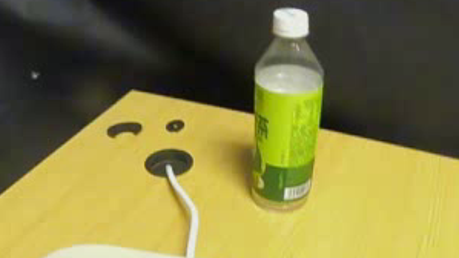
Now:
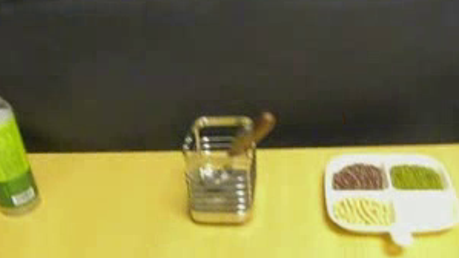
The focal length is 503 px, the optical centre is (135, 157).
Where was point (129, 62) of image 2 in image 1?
[446, 39]
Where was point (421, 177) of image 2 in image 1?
out of view
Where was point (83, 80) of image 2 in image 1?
[380, 47]
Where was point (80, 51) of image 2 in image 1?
[389, 10]
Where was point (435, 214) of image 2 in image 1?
out of view
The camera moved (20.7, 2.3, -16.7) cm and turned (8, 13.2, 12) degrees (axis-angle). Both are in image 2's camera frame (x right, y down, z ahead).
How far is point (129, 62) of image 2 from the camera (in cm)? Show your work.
In image 1: (446, 39)
Lens distortion: too large to triangulate
Depth by eye ≈ 72.6 cm
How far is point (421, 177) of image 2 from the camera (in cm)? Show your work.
In image 1: out of view, so can't triangulate
Depth by eye ≈ 53.8 cm
